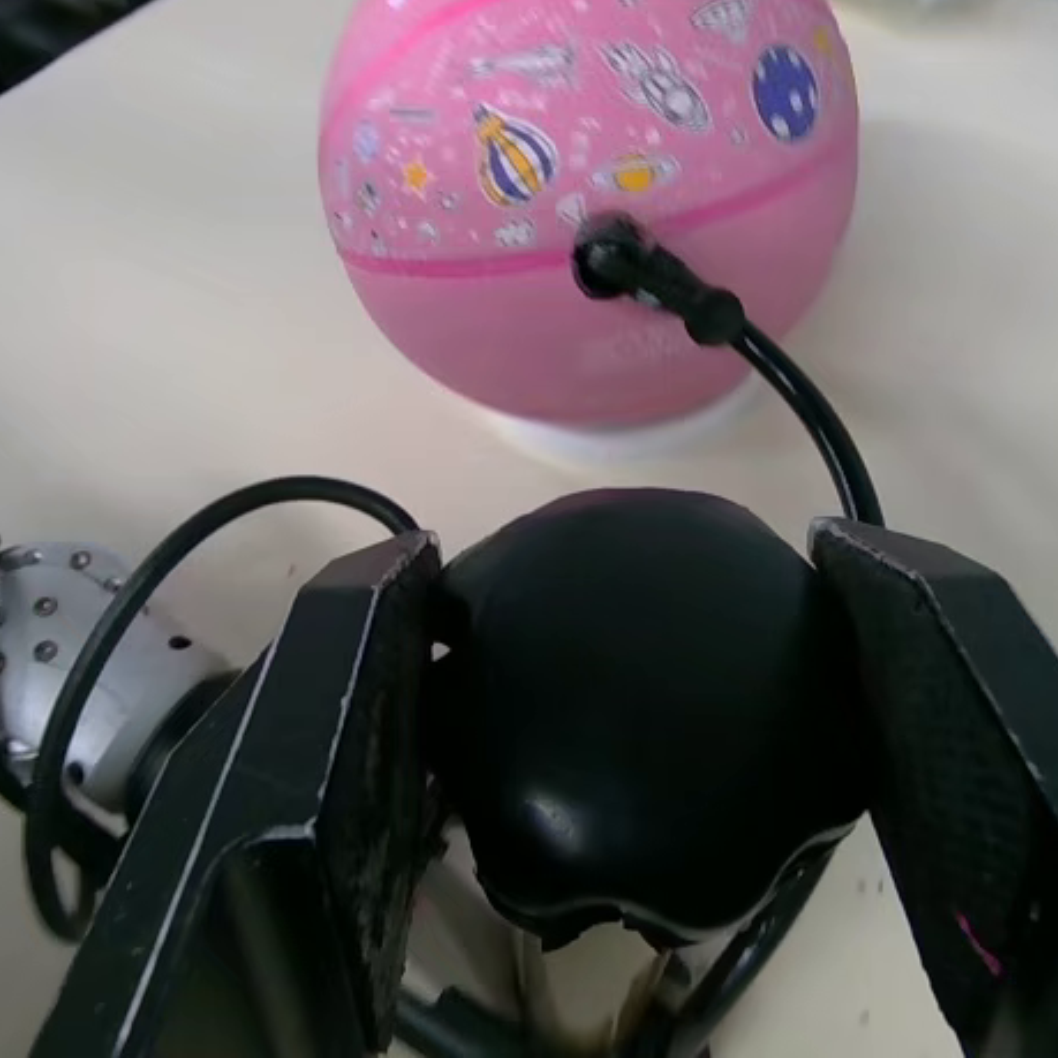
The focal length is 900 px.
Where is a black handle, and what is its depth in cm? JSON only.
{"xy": [644, 727], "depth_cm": 7.7}
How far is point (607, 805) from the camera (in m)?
0.075
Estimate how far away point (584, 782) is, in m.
0.076
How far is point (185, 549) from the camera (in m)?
0.220
